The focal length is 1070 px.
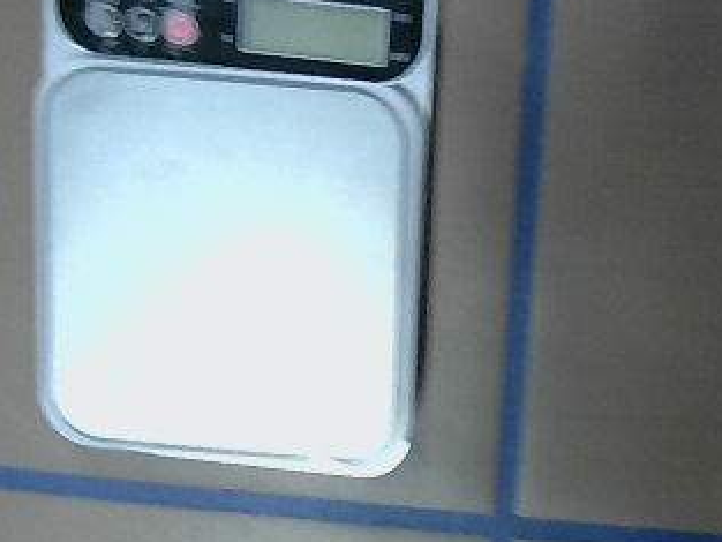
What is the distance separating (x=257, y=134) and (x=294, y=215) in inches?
1.30

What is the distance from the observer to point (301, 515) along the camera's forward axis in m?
0.440

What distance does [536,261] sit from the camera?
42.4cm

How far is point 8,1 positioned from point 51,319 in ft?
0.413

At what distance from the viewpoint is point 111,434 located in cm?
43.4

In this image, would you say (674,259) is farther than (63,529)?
No

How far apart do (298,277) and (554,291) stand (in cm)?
10.2

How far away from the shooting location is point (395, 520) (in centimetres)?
43.6

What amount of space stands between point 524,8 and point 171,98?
13.9cm

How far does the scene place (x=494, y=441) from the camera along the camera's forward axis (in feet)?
1.415

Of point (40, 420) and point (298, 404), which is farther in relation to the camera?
point (40, 420)

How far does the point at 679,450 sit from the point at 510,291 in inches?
3.78

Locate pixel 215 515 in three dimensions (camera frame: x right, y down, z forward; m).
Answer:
(-0.060, 0.102, 0.445)

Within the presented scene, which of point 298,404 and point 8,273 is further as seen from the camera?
point 8,273

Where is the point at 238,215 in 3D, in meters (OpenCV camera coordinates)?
(-0.046, -0.021, 0.414)

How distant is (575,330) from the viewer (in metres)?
0.425

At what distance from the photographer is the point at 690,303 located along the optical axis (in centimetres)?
42.2

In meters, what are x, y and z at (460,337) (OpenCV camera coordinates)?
(0.040, 0.027, 0.428)

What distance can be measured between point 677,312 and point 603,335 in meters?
0.031

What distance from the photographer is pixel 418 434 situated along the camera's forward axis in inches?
17.03

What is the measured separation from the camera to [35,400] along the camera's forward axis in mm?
449
